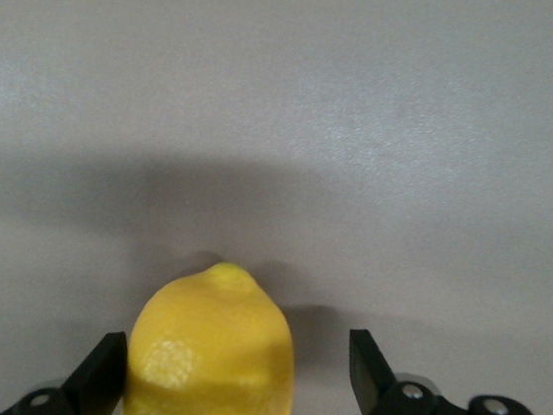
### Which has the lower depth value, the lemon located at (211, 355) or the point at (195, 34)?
The lemon located at (211, 355)

